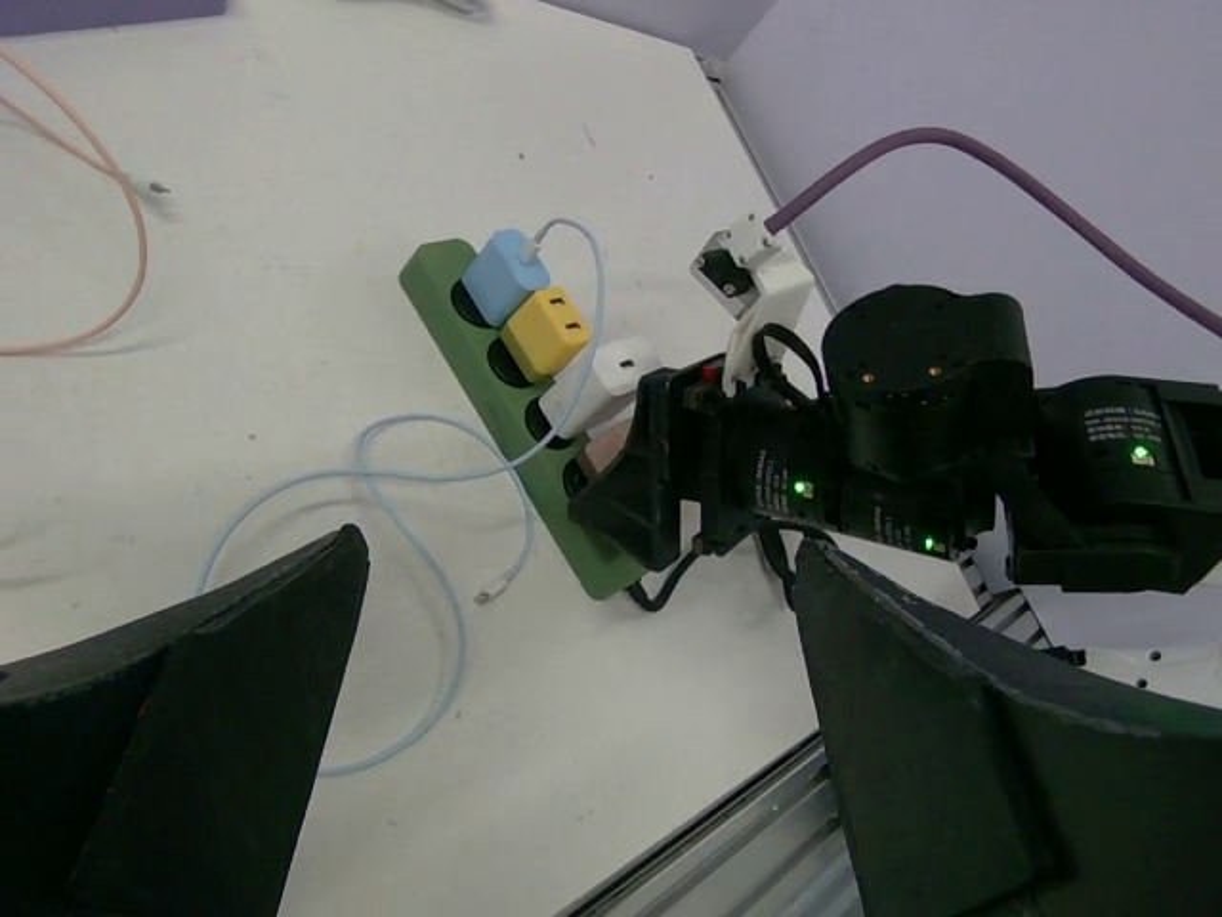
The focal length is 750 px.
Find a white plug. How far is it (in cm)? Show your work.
Pixel: (621, 362)
Edge pixels: (551, 422), (648, 345)
Apparent size = sqrt((648 - 551)^2 + (422 - 345)^2) = 124 px
True size ≈ 7.5 cm
Distance = focal length * true size / apparent size = 750 * 7.5 / 124 = 45.4 cm
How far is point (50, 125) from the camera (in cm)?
39.1
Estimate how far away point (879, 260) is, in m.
0.829
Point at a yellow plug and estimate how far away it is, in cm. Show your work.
Pixel: (545, 333)
Edge pixels: (513, 356), (578, 308)
Apparent size = sqrt((578 - 513)^2 + (356 - 308)^2) = 81 px
True size ≈ 4.9 cm
Distance = focal length * true size / apparent size = 750 * 4.9 / 81 = 45.4 cm
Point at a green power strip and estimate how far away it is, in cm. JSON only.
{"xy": [430, 277], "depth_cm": 46.3}
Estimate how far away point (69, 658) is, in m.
0.085
